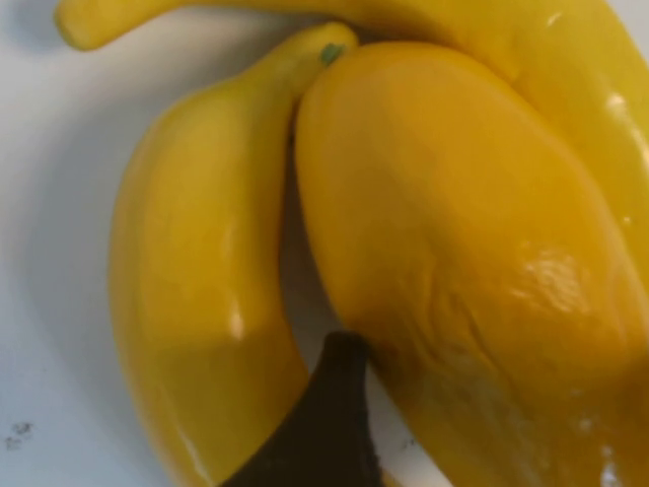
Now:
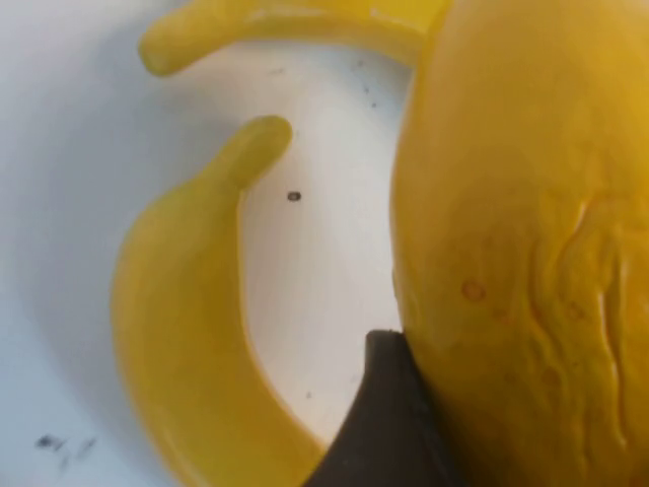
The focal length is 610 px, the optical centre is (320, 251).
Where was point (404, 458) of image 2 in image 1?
on the gripper
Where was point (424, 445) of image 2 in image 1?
on the gripper
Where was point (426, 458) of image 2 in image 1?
on the gripper
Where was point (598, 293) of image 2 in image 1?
moved
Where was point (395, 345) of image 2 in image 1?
on the gripper
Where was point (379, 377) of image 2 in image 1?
on the gripper
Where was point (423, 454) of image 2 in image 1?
on the gripper
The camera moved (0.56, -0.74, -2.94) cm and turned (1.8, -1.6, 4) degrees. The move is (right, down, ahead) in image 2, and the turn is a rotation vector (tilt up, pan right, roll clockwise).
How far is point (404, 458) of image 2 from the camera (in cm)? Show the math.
Same point in image 1: it moves with the camera, so can't triangulate
Depth by eye ≈ 7.4 cm
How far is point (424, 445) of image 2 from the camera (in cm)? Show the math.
Same point in image 1: it moves with the camera, so can't triangulate
Depth by eye ≈ 7.8 cm
